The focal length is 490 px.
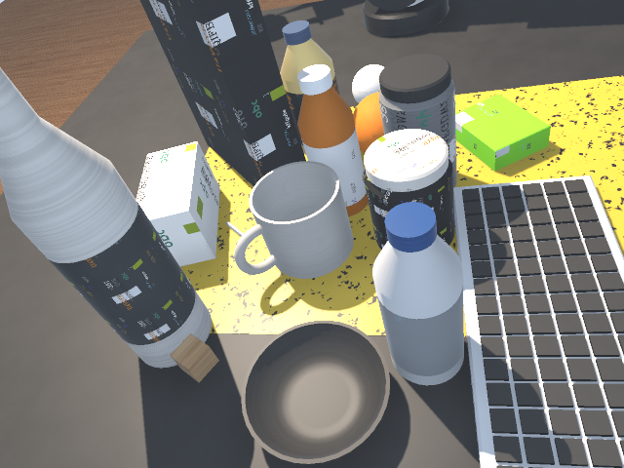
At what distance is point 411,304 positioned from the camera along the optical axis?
0.30 m

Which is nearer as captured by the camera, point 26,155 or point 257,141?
point 26,155

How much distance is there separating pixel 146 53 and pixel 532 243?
864 millimetres

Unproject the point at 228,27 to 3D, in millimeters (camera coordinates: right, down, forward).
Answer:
(-74, -184, 435)

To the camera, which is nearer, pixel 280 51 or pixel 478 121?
pixel 478 121

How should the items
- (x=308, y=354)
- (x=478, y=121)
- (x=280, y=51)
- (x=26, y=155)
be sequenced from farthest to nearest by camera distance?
(x=280, y=51) > (x=478, y=121) > (x=308, y=354) > (x=26, y=155)

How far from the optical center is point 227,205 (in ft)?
1.94

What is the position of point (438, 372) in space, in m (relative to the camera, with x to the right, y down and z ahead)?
(0.094, 0.104, 0.365)

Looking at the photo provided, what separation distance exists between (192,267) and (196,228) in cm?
5.4

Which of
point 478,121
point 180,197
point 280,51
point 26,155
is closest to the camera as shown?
point 26,155

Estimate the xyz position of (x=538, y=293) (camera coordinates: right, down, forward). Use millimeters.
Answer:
(184, 49, 395)

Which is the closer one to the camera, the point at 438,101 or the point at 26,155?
the point at 26,155

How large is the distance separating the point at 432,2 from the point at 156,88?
488 mm

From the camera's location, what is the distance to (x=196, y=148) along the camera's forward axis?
1.824ft

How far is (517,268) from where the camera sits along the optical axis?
1.367ft

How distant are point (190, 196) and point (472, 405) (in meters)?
0.32

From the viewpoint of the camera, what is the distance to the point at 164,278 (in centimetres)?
39.5

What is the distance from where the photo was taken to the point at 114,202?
0.34 m

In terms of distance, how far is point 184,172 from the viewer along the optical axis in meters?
0.53

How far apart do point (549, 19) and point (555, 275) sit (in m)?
0.49

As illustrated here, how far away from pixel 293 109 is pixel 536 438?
414 millimetres

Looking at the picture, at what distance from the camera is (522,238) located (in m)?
0.43

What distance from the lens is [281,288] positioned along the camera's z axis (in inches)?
18.94
